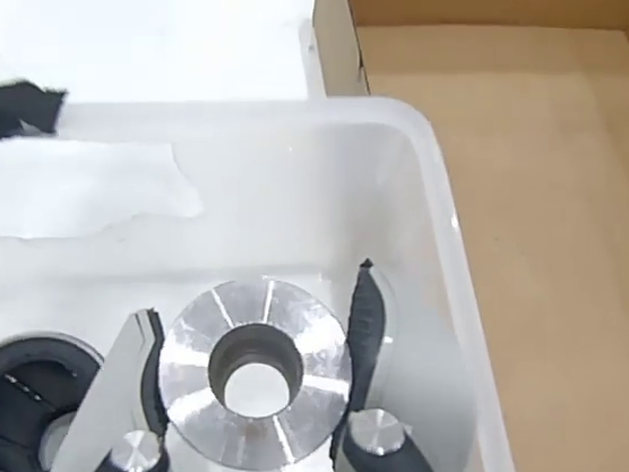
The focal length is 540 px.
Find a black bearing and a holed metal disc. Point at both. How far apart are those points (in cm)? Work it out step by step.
Black bearing: at (7, 417), depth ~ 18.0 cm
Holed metal disc: at (308, 339), depth ~ 11.1 cm
Offset across the image ~ 10.1 cm
Depth offset = 18.0 - 11.1 = 6.9 cm
Straight-line distance = sqrt(offset across the image**2 + depth offset**2) = sqrt(10.1**2 + 6.9**2) = 12.2 cm
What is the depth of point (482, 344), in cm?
14.2
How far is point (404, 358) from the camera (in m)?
0.101
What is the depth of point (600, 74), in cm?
31.7
